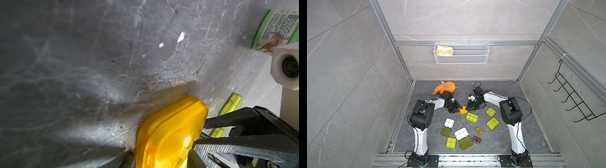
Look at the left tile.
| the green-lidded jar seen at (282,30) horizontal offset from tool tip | Right: 17 centimeters |
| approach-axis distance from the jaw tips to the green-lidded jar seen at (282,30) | 13 centimeters |
